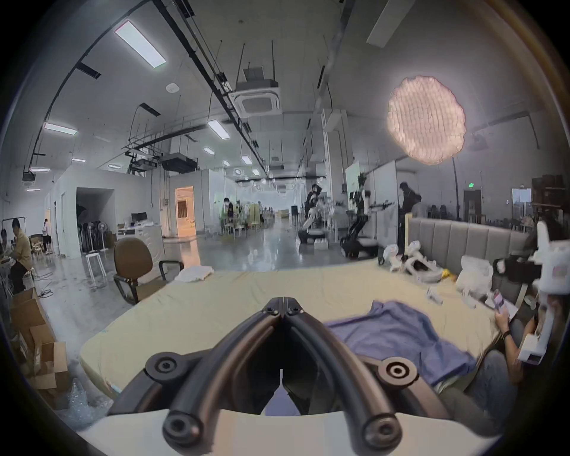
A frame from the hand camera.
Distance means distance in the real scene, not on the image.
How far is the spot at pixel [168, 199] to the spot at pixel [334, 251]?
7.34 metres
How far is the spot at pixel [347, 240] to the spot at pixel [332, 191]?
3.49 metres
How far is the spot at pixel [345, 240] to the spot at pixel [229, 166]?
6.98 metres
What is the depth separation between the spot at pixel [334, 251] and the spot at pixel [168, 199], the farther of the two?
2.95 metres
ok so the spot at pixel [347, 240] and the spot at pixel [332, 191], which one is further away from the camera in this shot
the spot at pixel [332, 191]
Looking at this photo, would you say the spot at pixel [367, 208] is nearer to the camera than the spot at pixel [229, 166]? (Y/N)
Y
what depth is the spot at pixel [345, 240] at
3.04 metres
